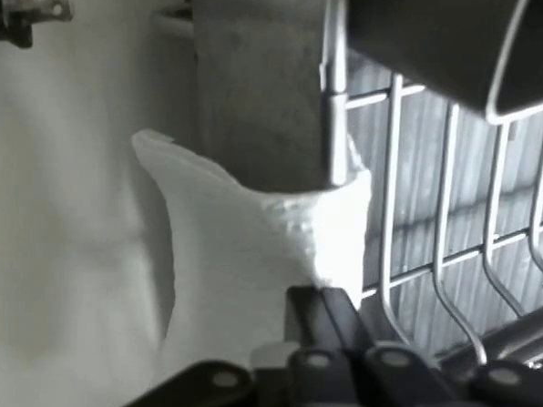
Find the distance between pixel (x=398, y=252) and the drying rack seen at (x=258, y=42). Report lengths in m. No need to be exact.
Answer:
That's roughly 0.16 m.
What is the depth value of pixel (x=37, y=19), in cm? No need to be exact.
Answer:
Close to 20 cm.
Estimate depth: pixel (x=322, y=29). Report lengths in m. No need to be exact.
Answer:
Its depth is about 0.15 m.
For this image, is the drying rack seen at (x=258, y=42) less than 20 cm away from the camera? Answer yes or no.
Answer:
yes
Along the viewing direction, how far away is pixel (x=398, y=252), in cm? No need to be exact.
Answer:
I'd say 31 cm.
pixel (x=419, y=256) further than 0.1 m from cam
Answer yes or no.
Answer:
yes
